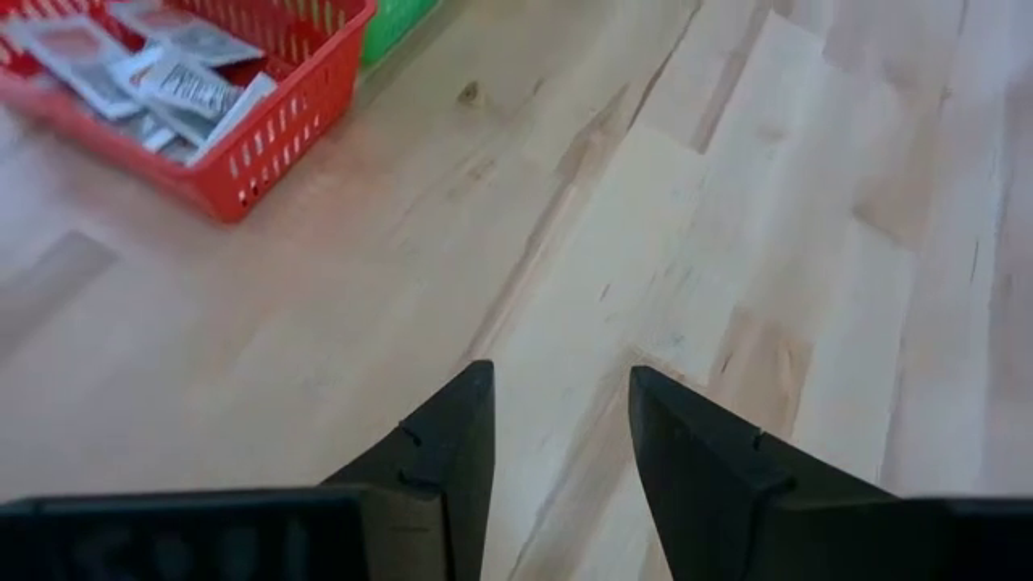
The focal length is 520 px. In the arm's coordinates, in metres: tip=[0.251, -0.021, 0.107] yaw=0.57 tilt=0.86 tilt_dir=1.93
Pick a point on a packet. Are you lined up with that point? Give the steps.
Packet: at (167, 25)
Spot straight below the gripper: (484, 471)
Offset right in the image: about -0.163 m
Offset up in the image: about 0.198 m
Image right, in the arm's axes = (cos(yaw), sin(yaw)) = (cos(0.57), sin(0.57)) = (0.842, 0.540)
Image up, in the arm's axes = (-sin(yaw), cos(yaw)) = (-0.540, 0.842)
Move = offset right * image right + offset up * image up = -0.163 * (0.842, 0.540) + 0.198 * (-0.540, 0.842) = (-0.244, 0.079) m
New position = tip + move = (0.251, -0.021) + (-0.244, 0.079) = (0.007, 0.058) m
Distance to move = sqrt((-0.244)^2 + 0.079^2) = 0.256 m
Lined up (within 0.02 m)? 0.256 >= 0.02, so no
